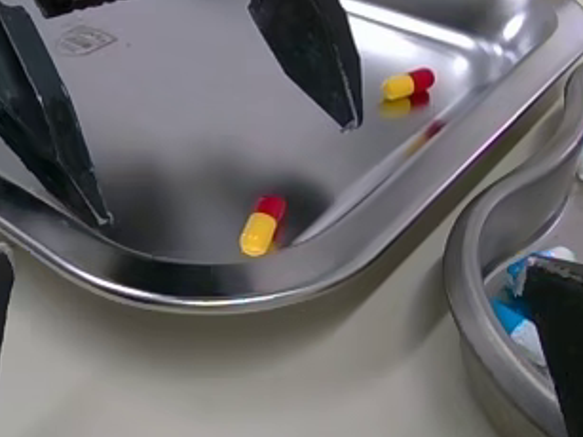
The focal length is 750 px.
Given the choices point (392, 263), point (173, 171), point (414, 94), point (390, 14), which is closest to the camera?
point (392, 263)

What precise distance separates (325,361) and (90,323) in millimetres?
54

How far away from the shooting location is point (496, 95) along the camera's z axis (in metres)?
0.211

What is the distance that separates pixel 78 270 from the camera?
0.147 m

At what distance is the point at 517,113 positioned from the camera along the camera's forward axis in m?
0.204

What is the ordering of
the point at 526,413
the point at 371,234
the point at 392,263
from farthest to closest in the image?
1. the point at 392,263
2. the point at 371,234
3. the point at 526,413

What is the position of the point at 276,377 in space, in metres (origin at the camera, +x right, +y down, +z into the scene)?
(-0.004, 0.034, 0.159)

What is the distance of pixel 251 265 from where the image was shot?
152 millimetres

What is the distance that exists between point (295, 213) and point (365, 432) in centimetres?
7.0

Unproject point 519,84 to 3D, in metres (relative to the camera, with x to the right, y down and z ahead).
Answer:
(0.063, -0.038, 0.216)

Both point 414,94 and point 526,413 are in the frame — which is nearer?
point 526,413

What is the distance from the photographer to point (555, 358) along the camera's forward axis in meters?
0.100

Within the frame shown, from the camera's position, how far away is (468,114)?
0.663 feet

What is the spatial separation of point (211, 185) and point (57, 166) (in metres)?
0.059

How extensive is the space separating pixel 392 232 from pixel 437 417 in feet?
0.128

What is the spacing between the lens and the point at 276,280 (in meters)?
0.149

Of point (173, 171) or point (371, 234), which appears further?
point (173, 171)

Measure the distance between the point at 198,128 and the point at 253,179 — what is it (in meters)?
0.032

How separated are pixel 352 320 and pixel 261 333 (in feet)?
0.070

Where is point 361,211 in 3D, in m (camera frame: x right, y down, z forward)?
(0.015, -0.001, 0.167)

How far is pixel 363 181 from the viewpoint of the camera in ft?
0.720

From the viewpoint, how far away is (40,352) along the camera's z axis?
0.161 metres

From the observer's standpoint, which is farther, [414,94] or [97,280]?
[414,94]
